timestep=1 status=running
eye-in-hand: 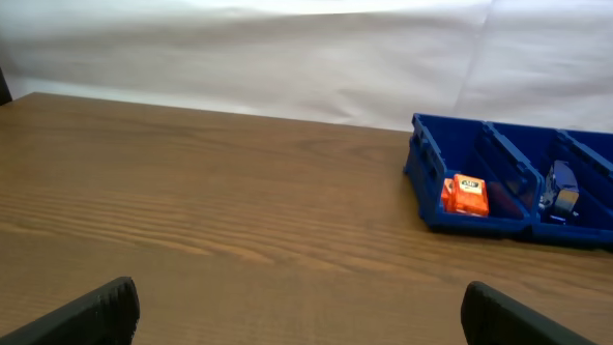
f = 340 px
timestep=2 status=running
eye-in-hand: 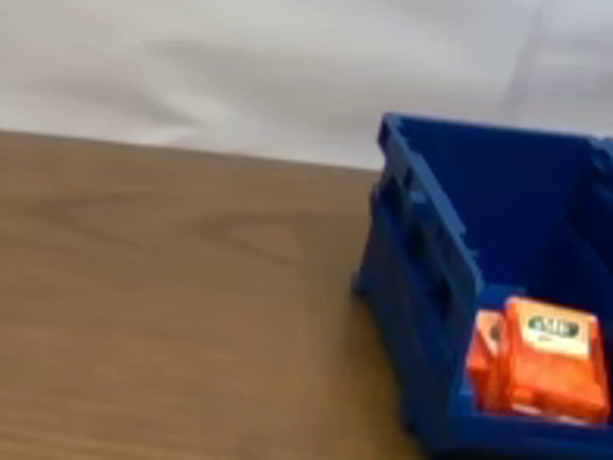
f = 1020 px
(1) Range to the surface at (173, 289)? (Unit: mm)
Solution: 478
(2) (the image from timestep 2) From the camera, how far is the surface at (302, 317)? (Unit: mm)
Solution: 479
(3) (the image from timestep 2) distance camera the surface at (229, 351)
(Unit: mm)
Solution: 442
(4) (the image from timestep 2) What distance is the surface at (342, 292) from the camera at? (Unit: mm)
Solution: 508
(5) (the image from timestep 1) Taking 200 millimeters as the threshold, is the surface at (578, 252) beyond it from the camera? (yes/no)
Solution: Yes.
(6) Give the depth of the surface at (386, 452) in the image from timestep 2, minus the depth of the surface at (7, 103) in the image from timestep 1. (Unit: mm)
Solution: -185
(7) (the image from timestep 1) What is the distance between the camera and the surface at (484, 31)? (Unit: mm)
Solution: 507
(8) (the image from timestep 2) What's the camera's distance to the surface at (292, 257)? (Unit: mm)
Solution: 531
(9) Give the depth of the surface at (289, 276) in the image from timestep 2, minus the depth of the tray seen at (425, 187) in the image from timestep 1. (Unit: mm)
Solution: 111
